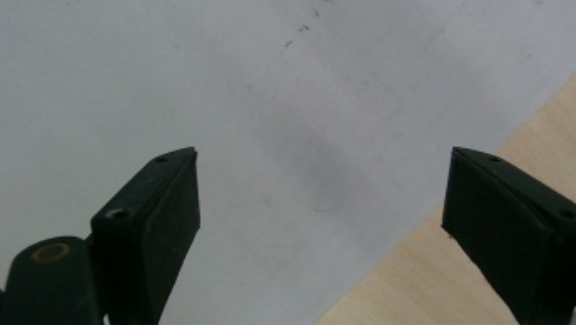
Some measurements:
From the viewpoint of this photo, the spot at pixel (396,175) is nineteen centimetres away.
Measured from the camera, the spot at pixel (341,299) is twenty centimetres away.
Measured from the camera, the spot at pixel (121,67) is nineteen centimetres away.
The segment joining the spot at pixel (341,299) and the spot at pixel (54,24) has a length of twenty-one centimetres.
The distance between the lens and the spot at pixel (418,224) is twenty centimetres.
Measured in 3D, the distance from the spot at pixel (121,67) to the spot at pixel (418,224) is eighteen centimetres.
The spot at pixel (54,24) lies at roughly eighteen centimetres from the camera.
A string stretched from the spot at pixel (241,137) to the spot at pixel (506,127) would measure fourteen centimetres.
